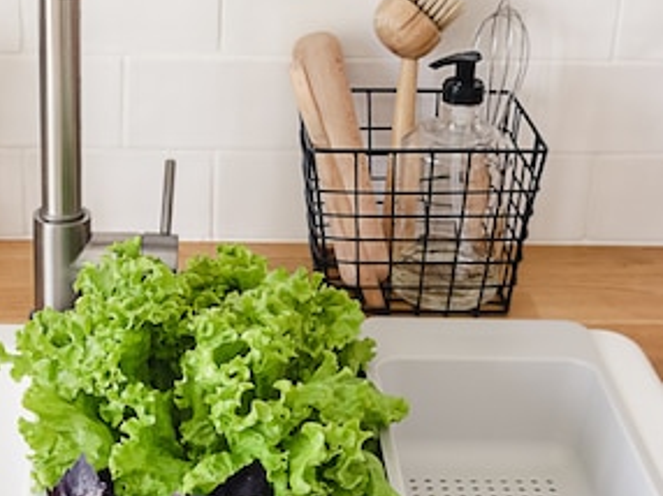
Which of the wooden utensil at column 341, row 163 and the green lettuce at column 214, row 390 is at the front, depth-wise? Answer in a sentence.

Pretty sure it's the green lettuce.

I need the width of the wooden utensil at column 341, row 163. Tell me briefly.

Looks like 0.04 m.

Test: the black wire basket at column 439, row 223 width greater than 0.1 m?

Yes.

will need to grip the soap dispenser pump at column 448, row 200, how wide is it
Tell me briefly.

Approximately 0.08 m.

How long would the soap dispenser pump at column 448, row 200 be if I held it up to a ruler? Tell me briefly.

0.20 m.

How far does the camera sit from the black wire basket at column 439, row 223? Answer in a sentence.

It's about 1.97 m away.

